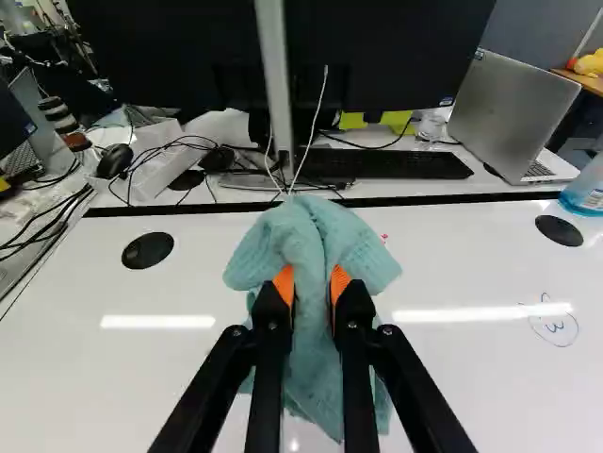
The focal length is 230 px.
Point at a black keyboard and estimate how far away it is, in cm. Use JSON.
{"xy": [325, 162], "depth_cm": 55.8}
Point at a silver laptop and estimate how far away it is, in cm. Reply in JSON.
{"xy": [512, 104], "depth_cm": 50.7}
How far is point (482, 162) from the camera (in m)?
0.623
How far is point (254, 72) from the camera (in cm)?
44.7
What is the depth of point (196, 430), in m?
0.083
